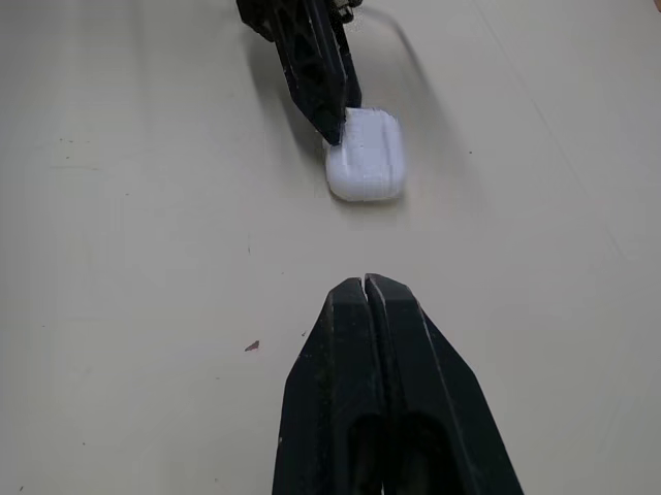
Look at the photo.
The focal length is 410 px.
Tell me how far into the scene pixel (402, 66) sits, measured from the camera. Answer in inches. Looks like 11.3 in.
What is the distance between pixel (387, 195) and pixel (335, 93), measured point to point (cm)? I'd say 5.9 cm.
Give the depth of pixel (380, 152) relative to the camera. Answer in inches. 8.7 in.
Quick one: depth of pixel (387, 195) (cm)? Somewhere near 21.8 cm.
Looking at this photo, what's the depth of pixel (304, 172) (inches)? It's 8.7 in away.
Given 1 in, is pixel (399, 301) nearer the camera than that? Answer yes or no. No
